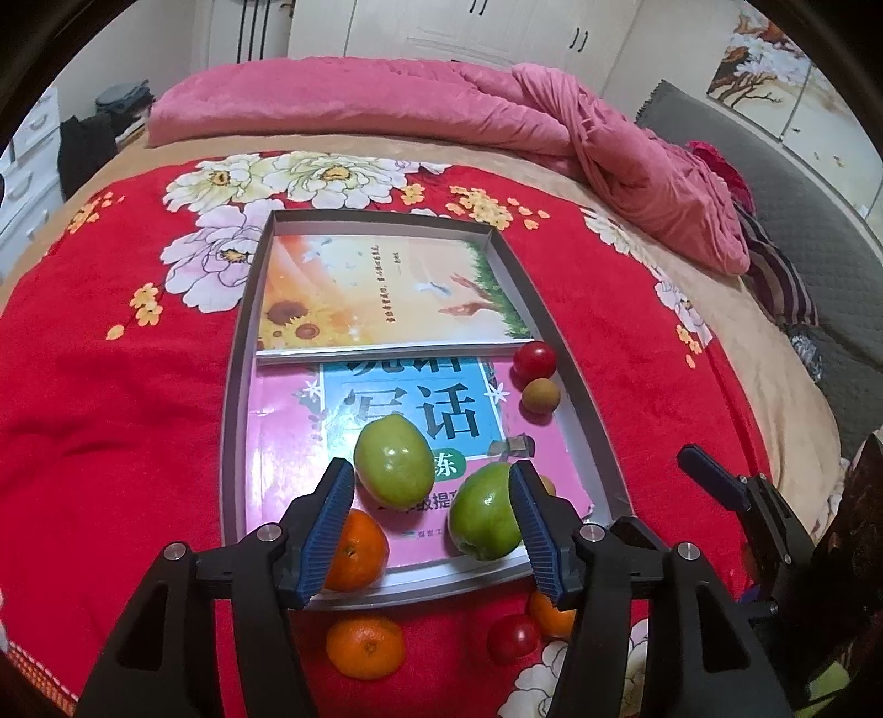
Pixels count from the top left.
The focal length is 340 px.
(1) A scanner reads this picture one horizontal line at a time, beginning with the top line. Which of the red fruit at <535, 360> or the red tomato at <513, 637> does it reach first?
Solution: the red fruit
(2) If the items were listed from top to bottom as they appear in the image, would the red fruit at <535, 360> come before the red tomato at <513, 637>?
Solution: yes
